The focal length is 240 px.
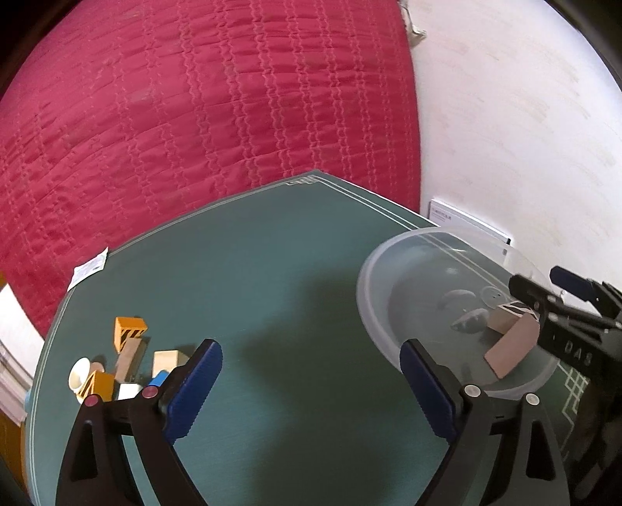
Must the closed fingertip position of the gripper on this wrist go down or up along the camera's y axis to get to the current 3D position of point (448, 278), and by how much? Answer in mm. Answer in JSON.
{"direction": "up", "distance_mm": 29}

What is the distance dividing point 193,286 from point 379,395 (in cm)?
27.2

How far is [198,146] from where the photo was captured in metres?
0.510

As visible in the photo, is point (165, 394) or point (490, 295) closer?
point (165, 394)

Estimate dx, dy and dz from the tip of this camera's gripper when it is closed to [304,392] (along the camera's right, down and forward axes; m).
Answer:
(-0.006, 0.061, 0.046)

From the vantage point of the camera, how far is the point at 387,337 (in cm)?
16.8

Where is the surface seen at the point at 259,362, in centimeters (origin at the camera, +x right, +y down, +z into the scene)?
(-4.9, 8.1, 20.4)

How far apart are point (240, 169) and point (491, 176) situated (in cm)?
81.6

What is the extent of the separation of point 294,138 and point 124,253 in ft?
1.812

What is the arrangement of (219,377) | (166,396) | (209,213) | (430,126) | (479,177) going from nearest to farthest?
(166,396)
(219,377)
(209,213)
(479,177)
(430,126)

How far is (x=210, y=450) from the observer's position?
0.452 ft

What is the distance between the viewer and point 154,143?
1.468ft

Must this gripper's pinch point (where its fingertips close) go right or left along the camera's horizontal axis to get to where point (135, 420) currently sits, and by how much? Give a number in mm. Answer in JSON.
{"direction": "left", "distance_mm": 54}

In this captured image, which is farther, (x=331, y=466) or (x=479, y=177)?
(x=479, y=177)

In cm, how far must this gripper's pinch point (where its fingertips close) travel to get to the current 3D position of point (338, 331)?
9.6

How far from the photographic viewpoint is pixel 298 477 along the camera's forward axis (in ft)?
0.397

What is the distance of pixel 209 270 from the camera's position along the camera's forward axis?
1.083 ft

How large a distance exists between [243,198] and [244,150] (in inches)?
5.97

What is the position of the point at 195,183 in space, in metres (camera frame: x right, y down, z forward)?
(-0.315, -0.241, 0.555)

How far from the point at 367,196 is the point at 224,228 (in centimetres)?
28.7

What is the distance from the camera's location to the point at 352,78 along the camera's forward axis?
56.4 cm

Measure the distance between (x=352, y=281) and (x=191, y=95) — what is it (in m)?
0.599

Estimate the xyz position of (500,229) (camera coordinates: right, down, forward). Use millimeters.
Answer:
(675, -156, 654)

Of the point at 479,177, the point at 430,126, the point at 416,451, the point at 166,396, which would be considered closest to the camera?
the point at 166,396

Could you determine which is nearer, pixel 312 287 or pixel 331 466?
pixel 331 466

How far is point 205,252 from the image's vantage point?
1.232ft

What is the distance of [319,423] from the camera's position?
15.4cm
